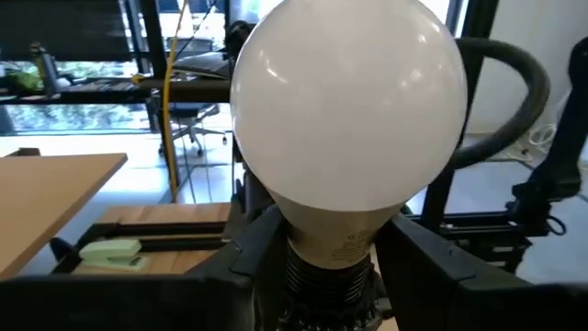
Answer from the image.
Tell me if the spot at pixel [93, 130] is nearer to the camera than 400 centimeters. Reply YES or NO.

YES

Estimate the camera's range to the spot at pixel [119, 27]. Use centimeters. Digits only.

240.7

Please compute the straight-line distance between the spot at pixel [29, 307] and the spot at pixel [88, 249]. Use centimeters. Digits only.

67.7

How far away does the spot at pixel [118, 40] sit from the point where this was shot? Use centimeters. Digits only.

244.3

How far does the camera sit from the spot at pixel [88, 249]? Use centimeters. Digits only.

58.0

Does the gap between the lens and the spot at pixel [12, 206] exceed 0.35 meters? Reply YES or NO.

YES

